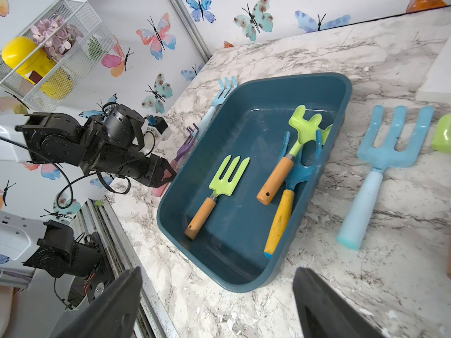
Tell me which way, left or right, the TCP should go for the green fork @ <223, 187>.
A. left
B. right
B
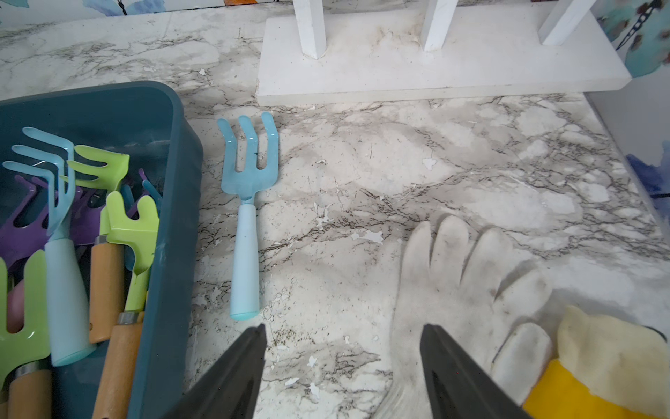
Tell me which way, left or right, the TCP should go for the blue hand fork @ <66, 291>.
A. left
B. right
A
